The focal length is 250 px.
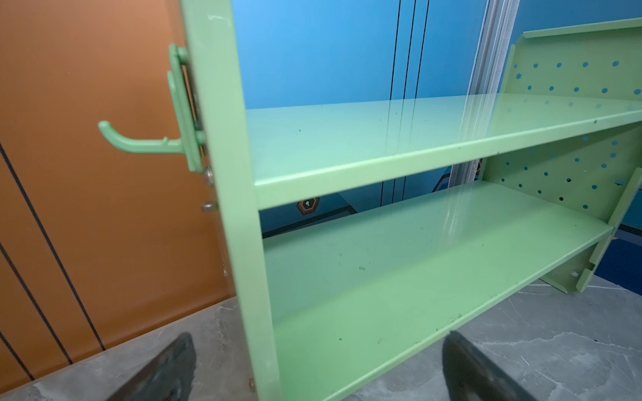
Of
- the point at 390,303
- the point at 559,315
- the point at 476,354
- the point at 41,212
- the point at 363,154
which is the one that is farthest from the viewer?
the point at 559,315

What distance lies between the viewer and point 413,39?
18.55 inches

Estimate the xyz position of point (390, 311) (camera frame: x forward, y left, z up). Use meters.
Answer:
(0.230, -0.062, -0.094)

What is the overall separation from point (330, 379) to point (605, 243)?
0.44m

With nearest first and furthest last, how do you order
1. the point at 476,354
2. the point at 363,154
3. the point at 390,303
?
the point at 476,354, the point at 363,154, the point at 390,303

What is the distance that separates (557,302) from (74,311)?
2.283ft

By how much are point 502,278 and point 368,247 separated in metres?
0.14

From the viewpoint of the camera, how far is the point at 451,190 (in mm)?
463

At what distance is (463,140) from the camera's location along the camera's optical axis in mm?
155

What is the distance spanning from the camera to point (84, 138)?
0.900 ft

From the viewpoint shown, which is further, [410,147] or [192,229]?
[192,229]

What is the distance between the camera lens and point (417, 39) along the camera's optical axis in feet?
1.56

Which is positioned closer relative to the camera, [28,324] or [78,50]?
[78,50]

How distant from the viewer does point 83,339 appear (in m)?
0.34

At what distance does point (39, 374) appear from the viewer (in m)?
0.33

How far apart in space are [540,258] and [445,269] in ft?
0.39

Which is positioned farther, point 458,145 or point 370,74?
point 370,74

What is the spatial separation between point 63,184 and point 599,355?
26.54 inches

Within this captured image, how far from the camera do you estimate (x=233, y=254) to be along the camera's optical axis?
98 mm

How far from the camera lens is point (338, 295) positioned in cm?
24.6

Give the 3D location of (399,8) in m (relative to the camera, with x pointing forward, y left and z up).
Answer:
(0.435, -0.135, 0.305)

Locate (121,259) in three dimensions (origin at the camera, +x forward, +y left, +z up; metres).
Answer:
(0.333, 0.263, -0.073)

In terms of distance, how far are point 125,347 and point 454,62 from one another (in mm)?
750
